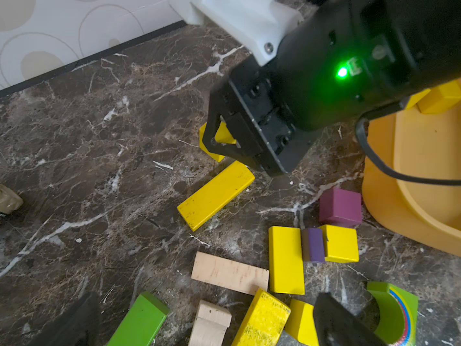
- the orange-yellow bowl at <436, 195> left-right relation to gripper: right
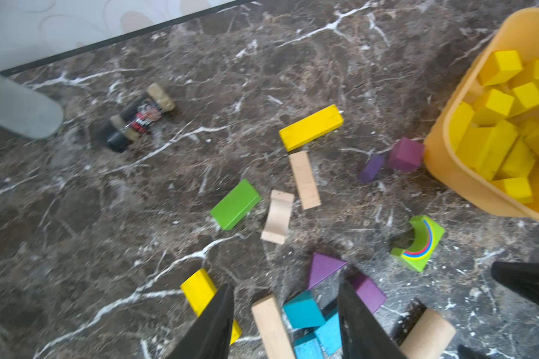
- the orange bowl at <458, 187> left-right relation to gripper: right
